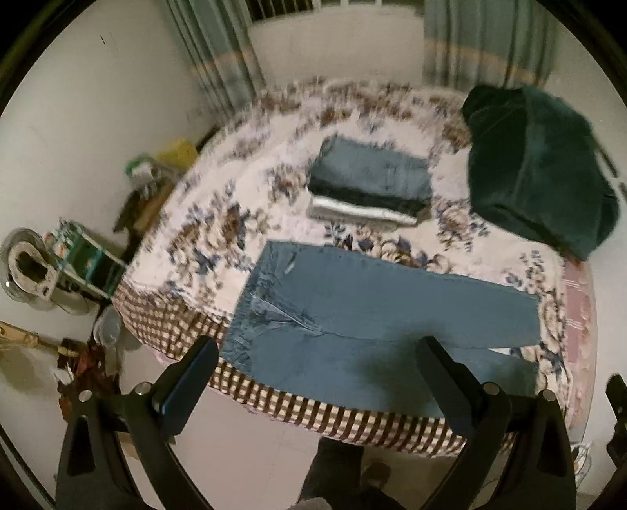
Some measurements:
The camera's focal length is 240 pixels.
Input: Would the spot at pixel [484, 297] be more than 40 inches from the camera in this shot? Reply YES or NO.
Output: NO
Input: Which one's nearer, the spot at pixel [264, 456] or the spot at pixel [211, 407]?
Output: The spot at pixel [264, 456]
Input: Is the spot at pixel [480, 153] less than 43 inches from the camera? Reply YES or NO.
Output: YES
